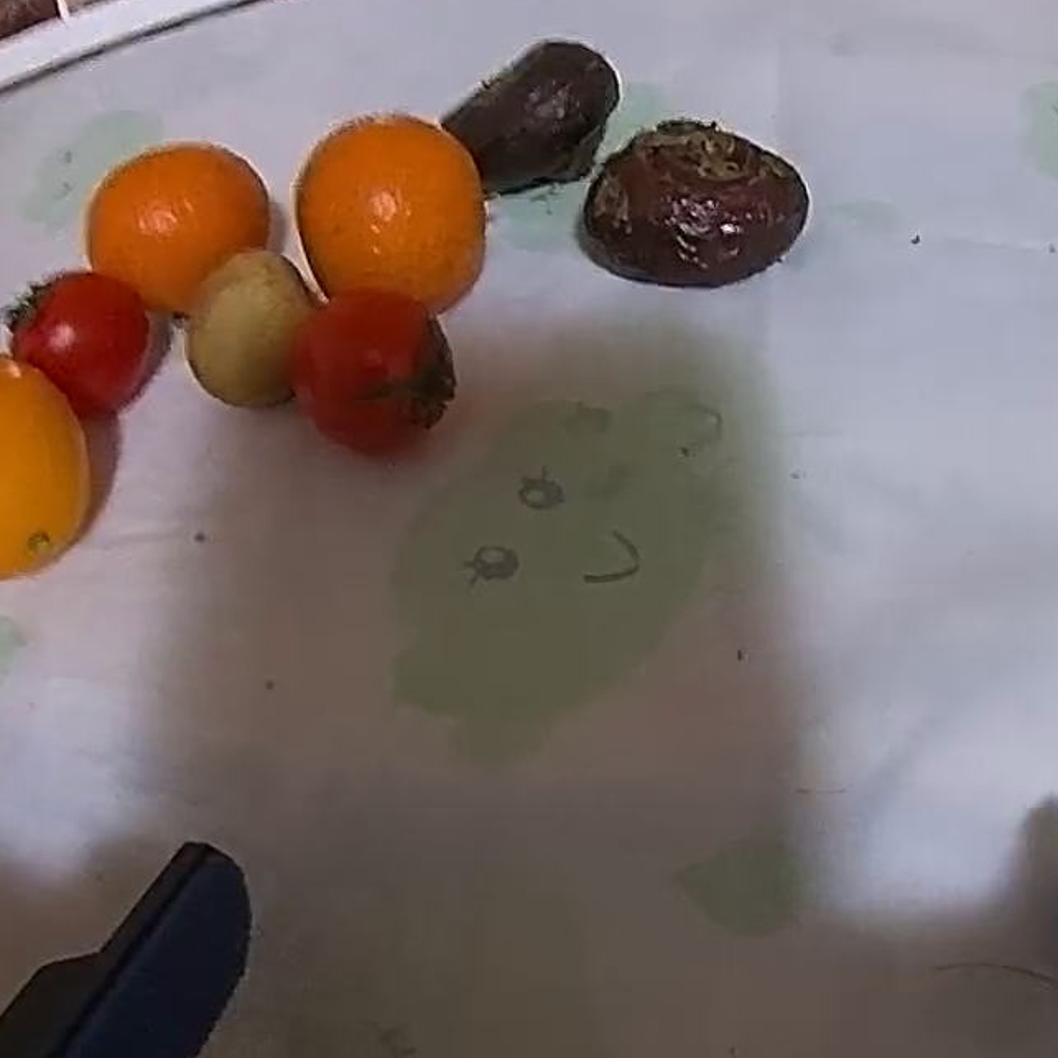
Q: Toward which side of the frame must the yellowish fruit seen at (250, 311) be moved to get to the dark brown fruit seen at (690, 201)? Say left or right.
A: right
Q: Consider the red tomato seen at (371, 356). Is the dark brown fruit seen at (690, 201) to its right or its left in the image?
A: right
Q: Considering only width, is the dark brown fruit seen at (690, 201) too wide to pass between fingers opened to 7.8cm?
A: no
